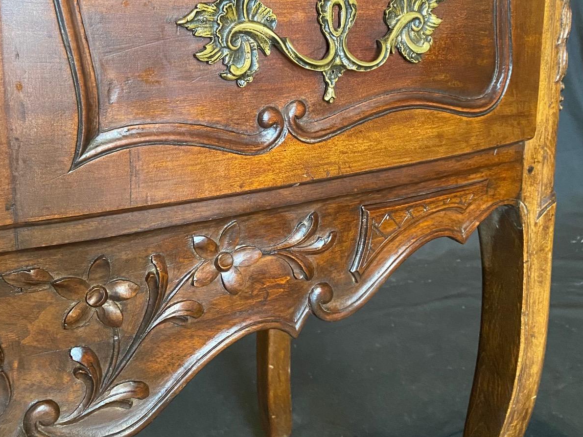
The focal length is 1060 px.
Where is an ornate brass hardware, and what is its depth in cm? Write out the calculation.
Location: (335, 21)
Opposite edges: (182, 26), (439, 21)
Apparent size = sqrt((439 - 182)^2 + (26 - 21)^2) = 257 px
Actual size ≈ 17.4 cm
Distance = focal length * actual size / apparent size = 1060 * 17.4 / 257 = 71.8 cm
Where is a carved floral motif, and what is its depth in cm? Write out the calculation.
Location: (155, 310)
Opposite edges: (25, 419), (315, 215)
Apparent size = sqrt((315 - 25)^2 + (419 - 215)^2) = 355 px
Actual size ≈ 23.6 cm
Distance = focal length * actual size / apparent size = 1060 * 23.6 / 355 = 70.5 cm
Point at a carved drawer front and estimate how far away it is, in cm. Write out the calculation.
Location: (259, 31)
Opposite edges: (6, 49), (539, 13)
Apparent size = sqrt((539 - 6)^2 + (49 - 13)^2) = 534 px
Actual size ≈ 35.0 cm
Distance = focal length * actual size / apparent size = 1060 * 35.0 / 534 = 69.5 cm
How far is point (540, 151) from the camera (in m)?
0.885
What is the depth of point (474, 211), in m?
0.860
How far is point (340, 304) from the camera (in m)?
0.790
